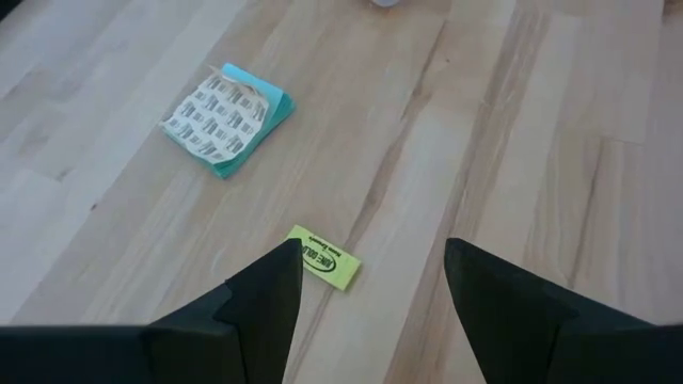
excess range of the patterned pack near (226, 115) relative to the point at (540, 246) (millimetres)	69
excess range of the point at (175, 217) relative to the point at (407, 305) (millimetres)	53
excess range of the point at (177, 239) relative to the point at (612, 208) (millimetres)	44
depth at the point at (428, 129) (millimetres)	230
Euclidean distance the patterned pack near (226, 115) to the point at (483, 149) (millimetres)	181
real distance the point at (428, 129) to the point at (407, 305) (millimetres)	115
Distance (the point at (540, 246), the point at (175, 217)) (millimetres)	230
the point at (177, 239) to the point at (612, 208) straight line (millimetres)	263
